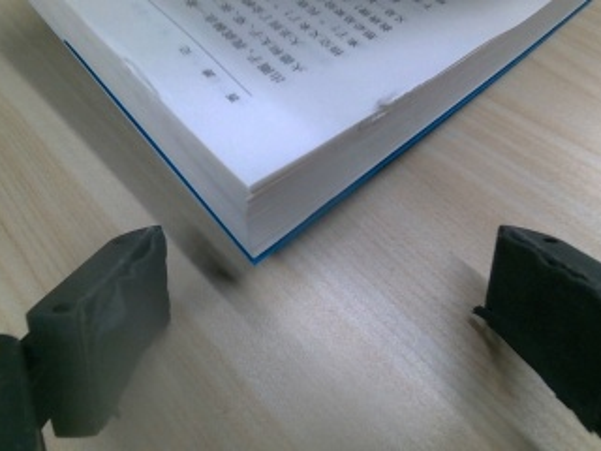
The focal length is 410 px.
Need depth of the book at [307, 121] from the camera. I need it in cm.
I'd say 9.1 centimeters.

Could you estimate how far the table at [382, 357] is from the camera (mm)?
It's 98 millimeters away.

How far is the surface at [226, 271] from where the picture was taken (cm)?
10.8 centimeters or so.

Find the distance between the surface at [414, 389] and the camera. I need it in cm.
The depth is 9.4 centimeters.

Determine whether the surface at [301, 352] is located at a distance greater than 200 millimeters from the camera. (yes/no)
no

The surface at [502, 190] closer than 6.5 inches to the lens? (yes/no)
yes

